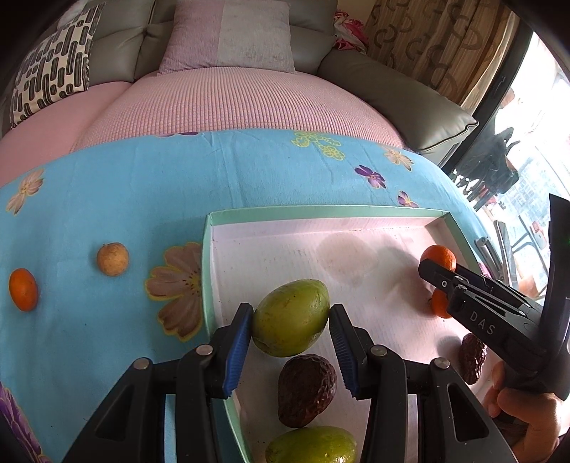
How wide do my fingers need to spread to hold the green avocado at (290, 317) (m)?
0.039m

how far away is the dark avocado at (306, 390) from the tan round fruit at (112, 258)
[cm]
14.4cm

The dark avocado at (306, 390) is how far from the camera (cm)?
9.2cm

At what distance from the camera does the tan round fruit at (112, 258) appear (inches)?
4.4in

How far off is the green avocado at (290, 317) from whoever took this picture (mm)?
101mm

